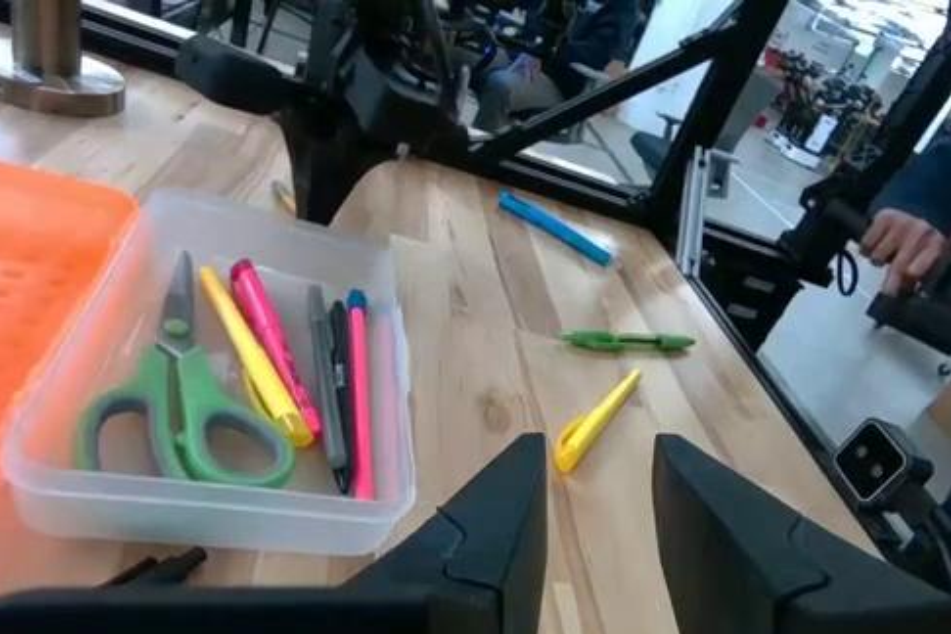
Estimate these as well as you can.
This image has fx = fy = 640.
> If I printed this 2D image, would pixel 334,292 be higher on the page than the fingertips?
yes
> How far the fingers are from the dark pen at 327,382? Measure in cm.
23.5
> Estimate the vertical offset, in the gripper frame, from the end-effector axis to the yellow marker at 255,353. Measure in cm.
4.6 down
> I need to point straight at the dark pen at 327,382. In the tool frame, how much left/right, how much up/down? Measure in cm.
12.0 left / 6.2 down
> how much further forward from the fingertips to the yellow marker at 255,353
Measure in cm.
19.0
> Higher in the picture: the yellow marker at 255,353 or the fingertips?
the yellow marker at 255,353
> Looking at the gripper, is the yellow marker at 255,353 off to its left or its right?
left
